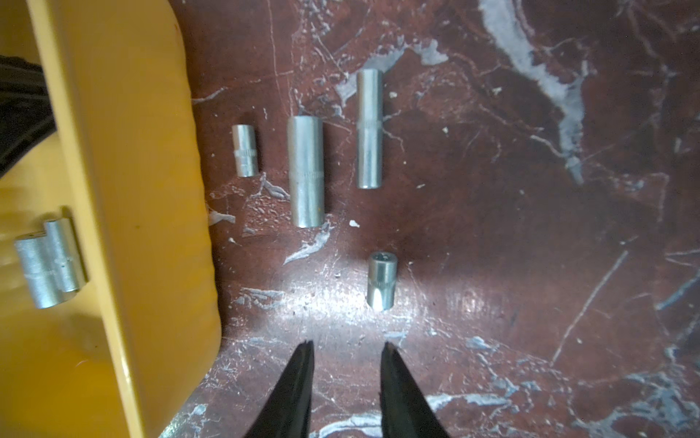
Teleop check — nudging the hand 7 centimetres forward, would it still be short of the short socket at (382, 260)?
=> No.
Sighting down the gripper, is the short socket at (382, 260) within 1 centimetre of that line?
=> No.
